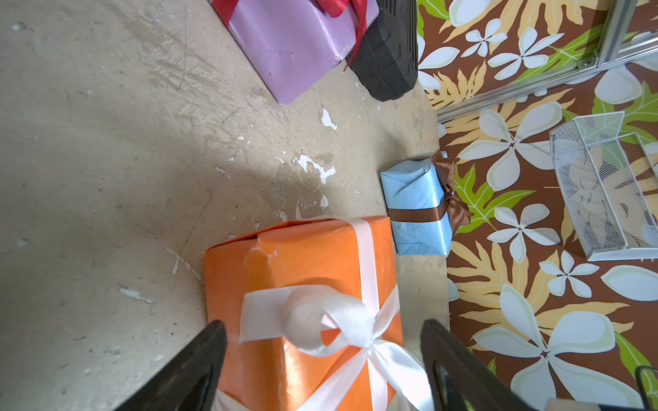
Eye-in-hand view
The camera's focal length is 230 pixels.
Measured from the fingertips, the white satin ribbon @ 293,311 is two centimetres away.
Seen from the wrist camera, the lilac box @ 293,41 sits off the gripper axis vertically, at eleven centimetres up.
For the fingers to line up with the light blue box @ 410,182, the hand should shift twelve centimetres right.
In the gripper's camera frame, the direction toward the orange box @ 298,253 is up.
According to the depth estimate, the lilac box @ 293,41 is seventeen centimetres from the camera.
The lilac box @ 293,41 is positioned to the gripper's left.
